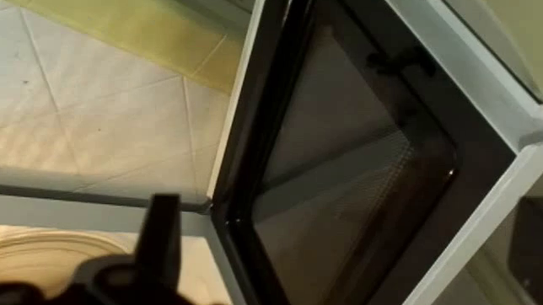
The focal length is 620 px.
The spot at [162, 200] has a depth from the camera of 15.0 centimeters.
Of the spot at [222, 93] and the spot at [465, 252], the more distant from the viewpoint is the spot at [222, 93].
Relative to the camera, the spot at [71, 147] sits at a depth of 53.8 centimeters.
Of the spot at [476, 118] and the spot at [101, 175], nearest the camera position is the spot at [476, 118].
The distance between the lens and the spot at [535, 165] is 28.9 centimeters.
